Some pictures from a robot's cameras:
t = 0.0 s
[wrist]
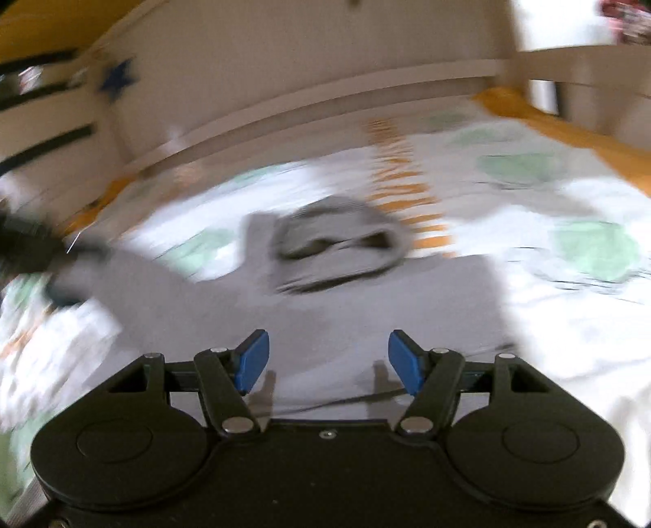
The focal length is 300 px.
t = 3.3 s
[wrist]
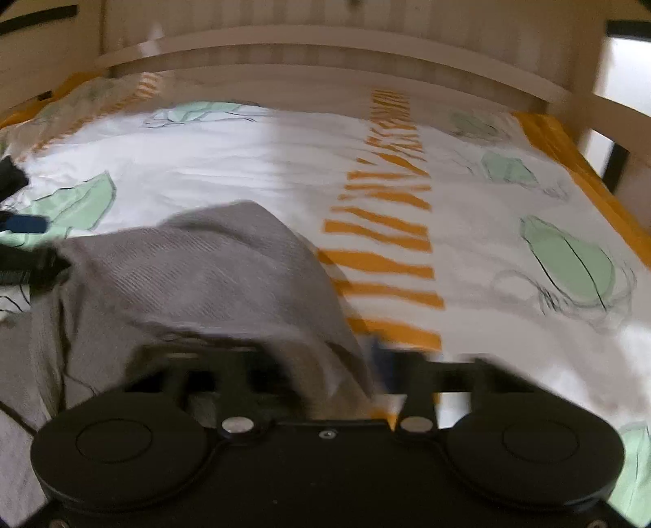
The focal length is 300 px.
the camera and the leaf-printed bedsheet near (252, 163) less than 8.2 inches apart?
No
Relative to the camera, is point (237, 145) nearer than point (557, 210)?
No
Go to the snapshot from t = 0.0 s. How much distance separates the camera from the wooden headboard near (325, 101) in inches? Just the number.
43.0
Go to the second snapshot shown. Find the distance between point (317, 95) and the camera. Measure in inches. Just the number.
26.7
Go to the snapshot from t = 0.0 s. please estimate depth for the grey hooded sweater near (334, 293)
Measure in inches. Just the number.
11.6
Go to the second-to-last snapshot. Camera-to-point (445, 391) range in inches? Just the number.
2.7
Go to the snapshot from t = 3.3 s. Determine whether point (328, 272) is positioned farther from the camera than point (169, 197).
No
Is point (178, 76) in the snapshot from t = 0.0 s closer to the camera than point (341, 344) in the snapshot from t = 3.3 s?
No
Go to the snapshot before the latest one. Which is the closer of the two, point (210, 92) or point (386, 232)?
point (386, 232)
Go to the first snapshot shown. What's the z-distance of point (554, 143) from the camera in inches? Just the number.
18.1
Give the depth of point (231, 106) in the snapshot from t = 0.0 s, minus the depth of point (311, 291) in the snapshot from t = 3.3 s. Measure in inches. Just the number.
38.4
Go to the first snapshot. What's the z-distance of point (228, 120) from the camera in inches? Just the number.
45.5
